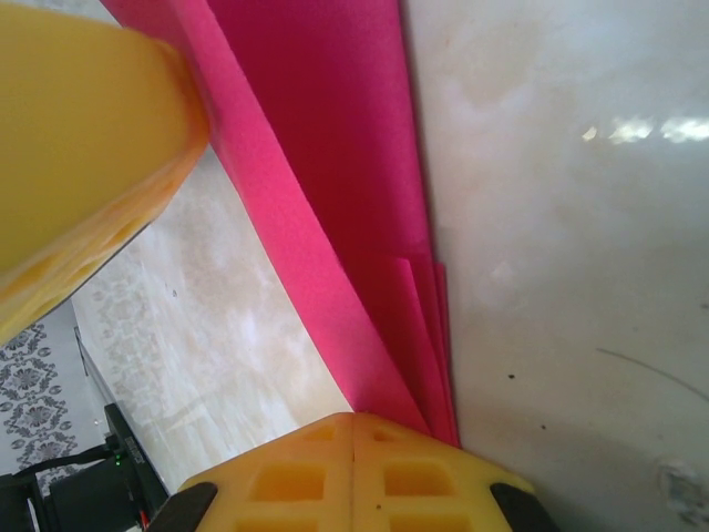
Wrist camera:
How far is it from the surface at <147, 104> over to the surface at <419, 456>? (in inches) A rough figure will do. Roughly 3 in.
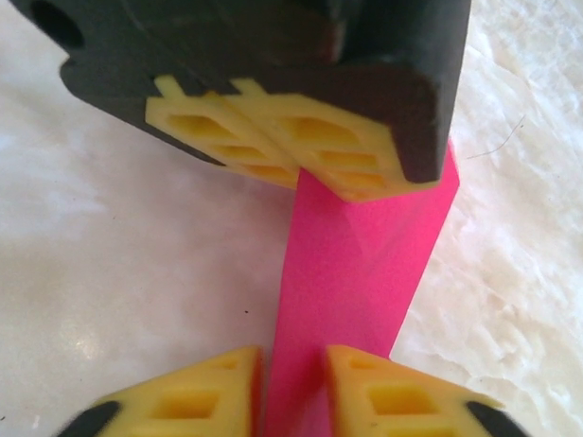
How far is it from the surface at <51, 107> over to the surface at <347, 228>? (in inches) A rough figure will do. Roughly 4 in.
